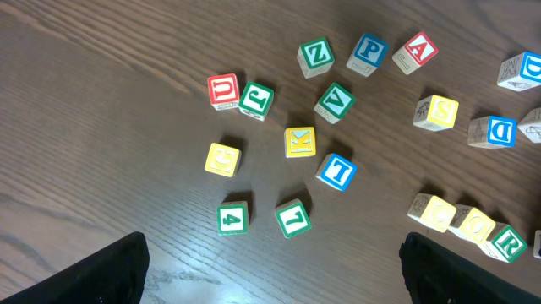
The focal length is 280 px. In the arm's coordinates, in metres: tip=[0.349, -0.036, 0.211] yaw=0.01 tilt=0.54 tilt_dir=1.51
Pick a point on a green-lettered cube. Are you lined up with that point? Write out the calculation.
Green-lettered cube: pixel (336, 100)
Going straight down, the gripper lands at: (262, 198)
Gap right in the picture ≈ 0.077 m
Gap up in the picture ≈ 0.105 m
Picture right, in the arm's axes = (cos(yaw), sin(yaw)) = (cos(0.01), sin(0.01)) = (1.000, 0.010)
Picture up, in the arm's axes = (-sin(yaw), cos(yaw)) = (-0.010, 1.000)
Move = gap right · picture right + gap up · picture up = 0.077 · (1.000, 0.010) + 0.105 · (-0.010, 1.000) = (0.076, 0.106) m
Target = tip + move = (0.349, -0.036) + (0.076, 0.106) = (0.425, 0.070) m
Distance to move = √(0.076² + 0.106²) = 0.130 m
Lined up (within 0.02 m)? 0.130 ≥ 0.02, so no
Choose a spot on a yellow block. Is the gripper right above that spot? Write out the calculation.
Yellow block: pixel (224, 155)
Going straight down, the gripper lands at: (262, 198)
Gap right in the picture ≈ -0.041 m
Gap up in the picture ≈ 0.046 m
Picture right, in the arm's axes = (cos(yaw), sin(yaw)) = (cos(0.01), sin(0.01)) = (1.000, 0.010)
Picture up, in the arm's axes = (-sin(yaw), cos(yaw)) = (-0.010, 1.000)
Move = gap right · picture right + gap up · picture up = -0.041 · (1.000, 0.010) + 0.046 · (-0.010, 1.000) = (-0.041, 0.046) m
Target = tip + move = (0.349, -0.036) + (-0.041, 0.046) = (0.308, 0.010) m
Distance to move = √((-0.041)² + 0.046²) = 0.062 m
Lined up (within 0.02 m)? 0.062 ≥ 0.02, so no
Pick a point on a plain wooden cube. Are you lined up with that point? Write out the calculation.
Plain wooden cube: pixel (431, 211)
Going straight down, the gripper lands at: (262, 198)
Gap right in the picture ≈ 0.177 m
Gap up in the picture ≈ -0.011 m
Picture right, in the arm's axes = (cos(yaw), sin(yaw)) = (cos(0.01), sin(0.01)) = (1.000, 0.010)
Picture up, in the arm's axes = (-sin(yaw), cos(yaw)) = (-0.010, 1.000)
Move = gap right · picture right + gap up · picture up = 0.177 · (1.000, 0.010) + (-0.011) · (-0.010, 1.000) = (0.177, -0.009) m
Target = tip + move = (0.349, -0.036) + (0.177, -0.009) = (0.526, -0.045) m
Distance to move = √(0.177² + (-0.009)²) = 0.177 m
Lined up (within 0.02 m)? 0.177 ≥ 0.02, so no
